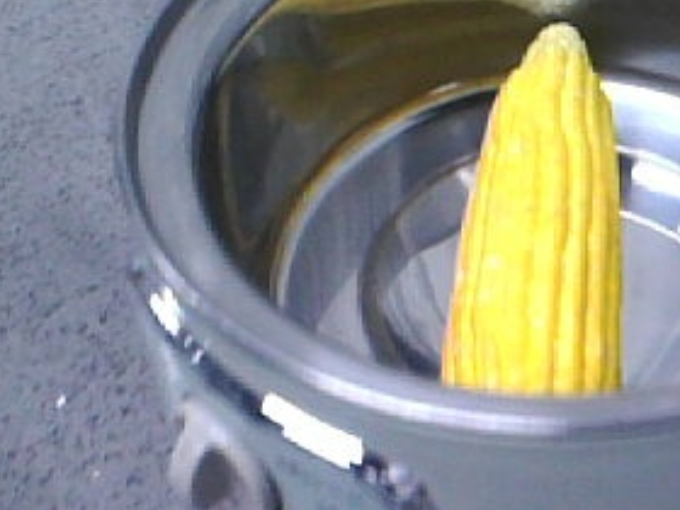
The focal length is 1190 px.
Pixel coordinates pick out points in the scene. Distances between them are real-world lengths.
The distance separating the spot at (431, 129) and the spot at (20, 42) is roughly 24 cm.
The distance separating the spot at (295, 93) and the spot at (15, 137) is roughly 20 cm.
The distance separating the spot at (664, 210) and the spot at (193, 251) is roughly 18 cm.
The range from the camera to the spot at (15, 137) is 54 cm.
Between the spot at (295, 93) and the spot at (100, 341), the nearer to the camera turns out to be the spot at (295, 93).
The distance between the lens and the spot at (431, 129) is 43 cm.
